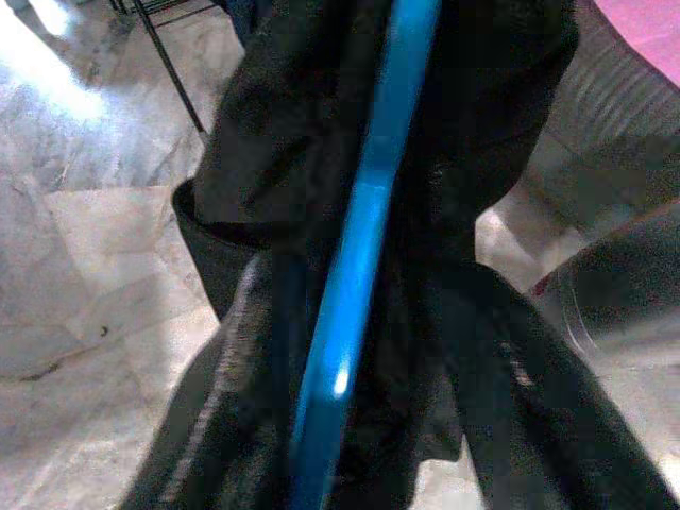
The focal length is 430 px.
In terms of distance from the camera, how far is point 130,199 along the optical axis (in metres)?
1.062

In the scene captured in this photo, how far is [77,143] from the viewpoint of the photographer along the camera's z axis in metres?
1.186

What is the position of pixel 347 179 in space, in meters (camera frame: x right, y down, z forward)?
(0.000, -0.018, 0.099)

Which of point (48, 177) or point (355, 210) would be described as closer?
point (355, 210)

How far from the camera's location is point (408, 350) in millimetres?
109

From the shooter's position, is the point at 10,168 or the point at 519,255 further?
the point at 10,168

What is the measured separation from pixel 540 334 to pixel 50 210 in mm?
1249

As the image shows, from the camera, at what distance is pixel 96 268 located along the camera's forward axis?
37.57 inches

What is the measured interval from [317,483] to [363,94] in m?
0.081

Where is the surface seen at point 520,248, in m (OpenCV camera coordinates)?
(0.372, -0.017, 0.930)

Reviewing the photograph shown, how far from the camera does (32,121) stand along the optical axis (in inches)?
49.24

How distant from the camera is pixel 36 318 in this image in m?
0.897

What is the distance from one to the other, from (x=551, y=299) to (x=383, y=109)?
258mm

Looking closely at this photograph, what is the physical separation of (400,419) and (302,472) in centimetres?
4.4

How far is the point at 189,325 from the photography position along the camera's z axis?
870mm

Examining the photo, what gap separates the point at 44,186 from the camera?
43.41 inches

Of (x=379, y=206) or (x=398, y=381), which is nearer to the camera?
(x=379, y=206)
